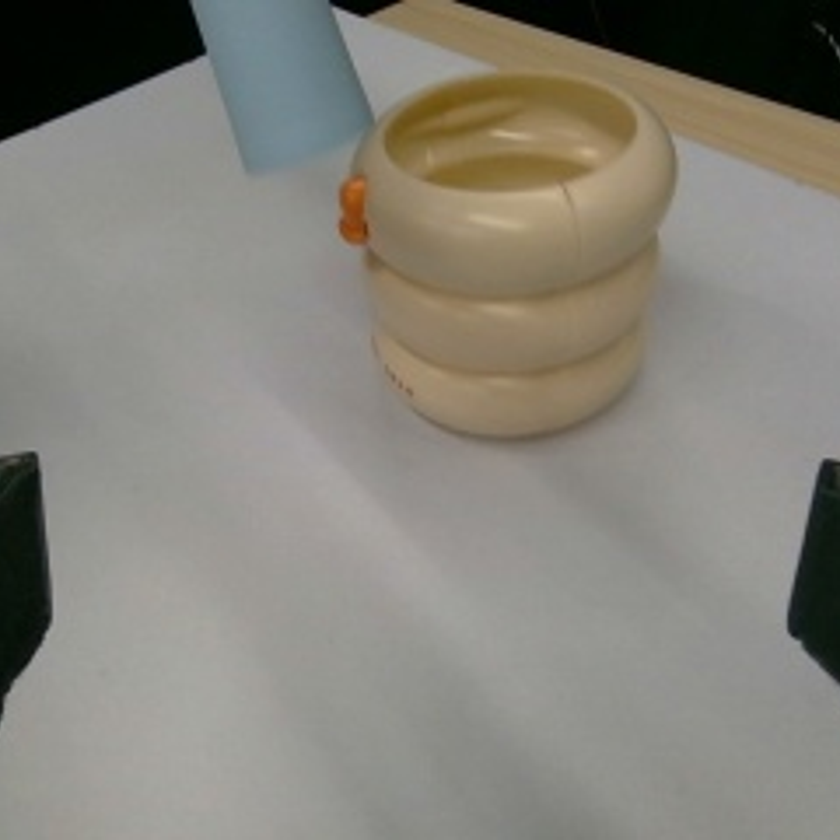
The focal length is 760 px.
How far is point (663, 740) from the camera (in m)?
0.205
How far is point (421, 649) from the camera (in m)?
0.232
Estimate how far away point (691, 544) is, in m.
0.243
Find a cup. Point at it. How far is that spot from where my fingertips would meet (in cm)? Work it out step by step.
Where the fingertips would meet: pixel (401, 464), depth ≈ 11.2 cm
Cup: pixel (512, 246), depth ≈ 21.5 cm
Ahead = object depth - fingertip depth = 21.5 - 11.2 = 10.3 cm
Right of the fingertips ≈ 3.9 cm
Down from the fingertips ≈ -5.5 cm
Straight-line distance = sqrt(ahead^2 + right^2 + down^2) = sqrt(10.3^2 + 3.9^2 + (-5.5)^2) = 12.3 cm
